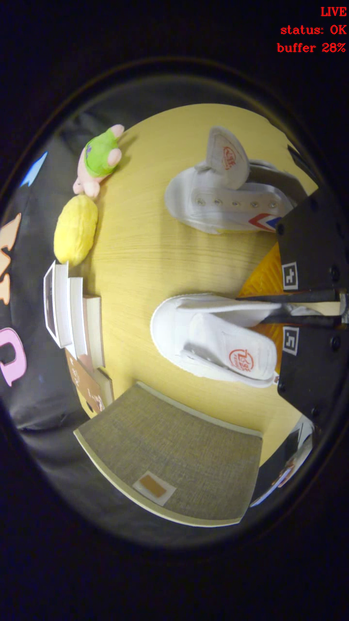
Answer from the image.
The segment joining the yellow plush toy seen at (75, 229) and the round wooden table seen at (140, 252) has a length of eighteen centimetres.
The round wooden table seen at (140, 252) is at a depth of twenty-three centimetres.
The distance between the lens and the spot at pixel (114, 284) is twenty-seven centimetres.
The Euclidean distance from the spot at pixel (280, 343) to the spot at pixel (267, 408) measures sixteen centimetres.
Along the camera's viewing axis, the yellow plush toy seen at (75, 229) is twenty-two centimetres out.
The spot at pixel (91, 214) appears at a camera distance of twenty-four centimetres.
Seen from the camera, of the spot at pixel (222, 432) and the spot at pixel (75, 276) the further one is the spot at pixel (75, 276).
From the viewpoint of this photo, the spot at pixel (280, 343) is seven centimetres away.
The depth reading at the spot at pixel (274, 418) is fifteen centimetres.
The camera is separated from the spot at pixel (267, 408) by sixteen centimetres.
